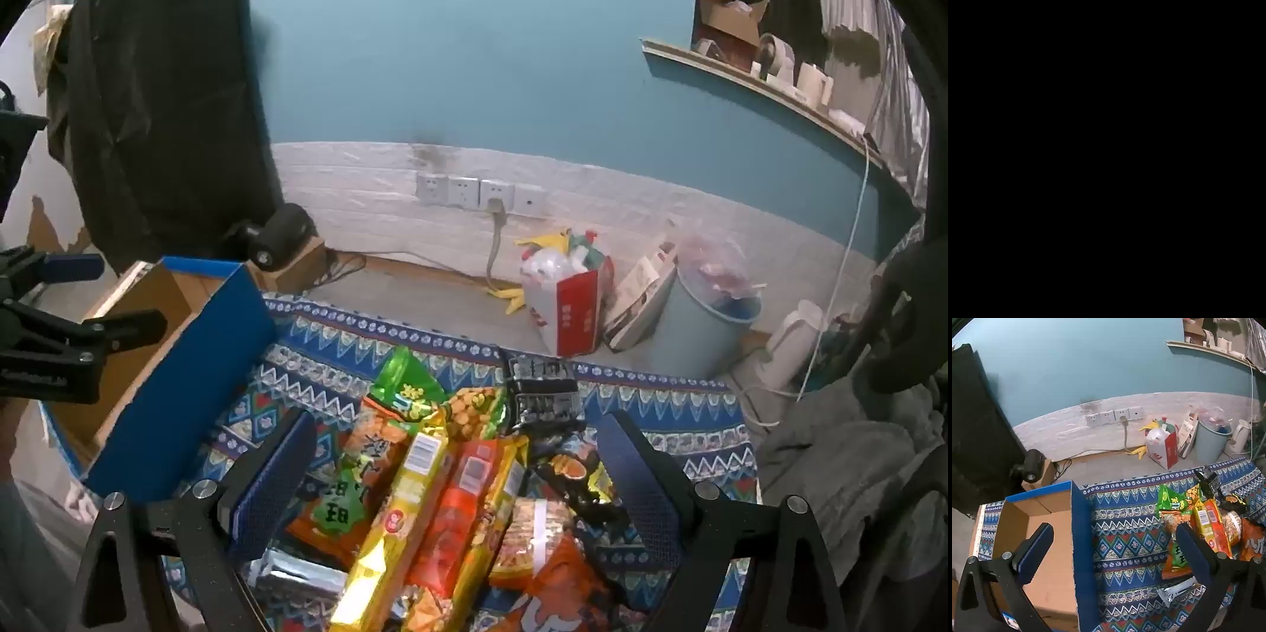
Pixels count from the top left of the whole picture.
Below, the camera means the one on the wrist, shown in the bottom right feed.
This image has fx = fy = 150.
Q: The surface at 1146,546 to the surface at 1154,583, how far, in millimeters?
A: Somewhere around 91 millimeters.
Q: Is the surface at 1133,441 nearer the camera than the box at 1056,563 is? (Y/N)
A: N
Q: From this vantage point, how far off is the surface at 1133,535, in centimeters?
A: 32.3 centimeters, roughly.
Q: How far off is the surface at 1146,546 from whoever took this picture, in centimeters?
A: Maybe 30.3 centimeters.
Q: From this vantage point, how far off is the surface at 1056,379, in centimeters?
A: 63.3 centimeters or so.
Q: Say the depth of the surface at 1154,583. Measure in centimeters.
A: The camera is 24.2 centimeters from the surface at 1154,583.
